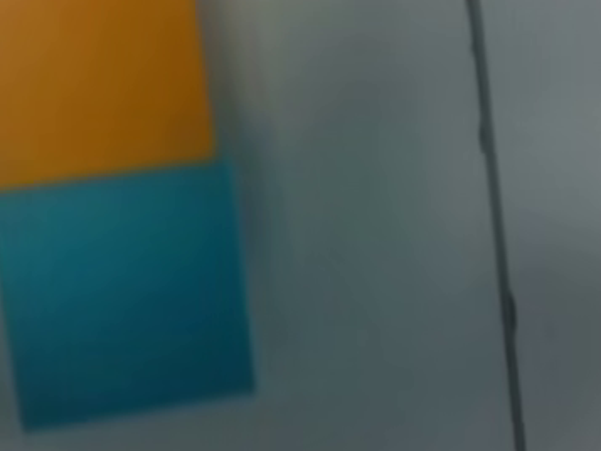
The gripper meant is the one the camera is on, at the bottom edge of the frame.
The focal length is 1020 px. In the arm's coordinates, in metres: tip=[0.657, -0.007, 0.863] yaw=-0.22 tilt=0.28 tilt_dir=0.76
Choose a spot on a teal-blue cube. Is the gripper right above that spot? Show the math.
Teal-blue cube: pixel (78, 285)
Where the gripper would land: (144, 292)
Error right in the picture: about -0.012 m
Error up in the picture: about 0.002 m
Picture right, in the arm's axes = (cos(yaw), sin(yaw)) = (cos(-0.22), sin(-0.22)) = (0.976, -0.218)
Picture up, in the arm's axes = (-sin(yaw), cos(yaw)) = (0.218, 0.976)
Move = error right * picture right + error up * picture up = -0.012 * (0.976, -0.218) + 0.002 * (0.218, 0.976) = (-0.011, 0.005) m
New position = tip + move = (0.657, -0.007) + (-0.011, 0.005) = (0.646, -0.002) m
Distance to move = sqrt((-0.011)^2 + 0.005^2) = 0.012 m
Lined up (within 0.02 m)? 0.012 < 0.02, so yes
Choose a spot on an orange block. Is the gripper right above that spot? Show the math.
Orange block: pixel (115, 46)
Where the gripper would land: (144, 292)
Error right in the picture: about -0.005 m
Error up in the picture: about 0.043 m
Picture right, in the arm's axes = (cos(yaw), sin(yaw)) = (cos(-0.22), sin(-0.22)) = (0.976, -0.218)
Picture up, in the arm's axes = (-sin(yaw), cos(yaw)) = (0.218, 0.976)
Move = error right * picture right + error up * picture up = -0.005 * (0.976, -0.218) + 0.043 * (0.218, 0.976) = (0.004, 0.043) m
New position = tip + move = (0.657, -0.007) + (0.004, 0.043) = (0.661, 0.036) m
Distance to move = sqrt(0.004^2 + 0.043^2) = 0.043 m
Lined up (within 0.02 m)? 0.043 >= 0.02, so no
